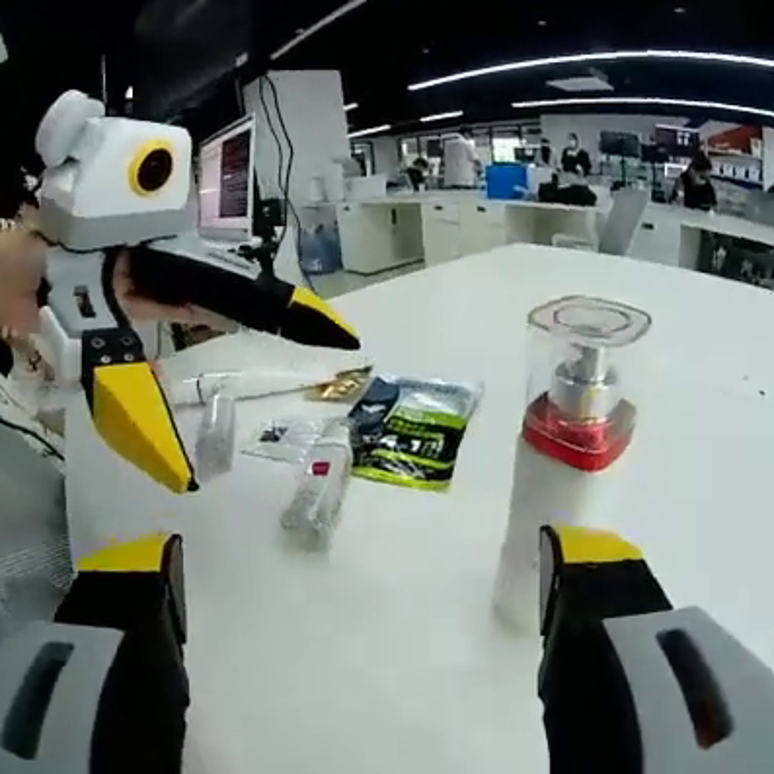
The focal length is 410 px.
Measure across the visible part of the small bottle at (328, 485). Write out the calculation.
Actual size ~ 3.4 cm
Edge pixels: (299, 474), (344, 492)
Size in pixels = sqrt((344 - 299)**2 + (492 - 474)**2) = 48 px
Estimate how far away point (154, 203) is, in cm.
18.3
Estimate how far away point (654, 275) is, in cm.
71.6
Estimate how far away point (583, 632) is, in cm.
5.6
